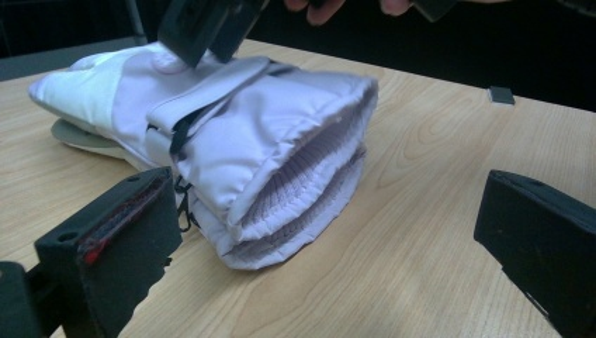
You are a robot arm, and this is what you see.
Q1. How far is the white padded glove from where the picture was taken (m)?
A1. 0.126 m

